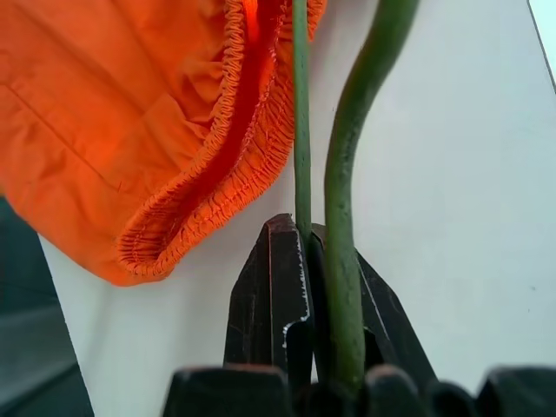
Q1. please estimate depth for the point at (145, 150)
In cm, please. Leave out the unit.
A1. 18.8

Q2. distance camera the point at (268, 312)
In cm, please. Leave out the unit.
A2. 6.0

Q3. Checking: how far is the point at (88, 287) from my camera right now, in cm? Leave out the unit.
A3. 19.2

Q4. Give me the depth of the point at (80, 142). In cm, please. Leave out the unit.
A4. 19.3

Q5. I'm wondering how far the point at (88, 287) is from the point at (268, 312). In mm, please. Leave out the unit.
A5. 170

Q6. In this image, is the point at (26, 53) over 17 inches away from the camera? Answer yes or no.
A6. No

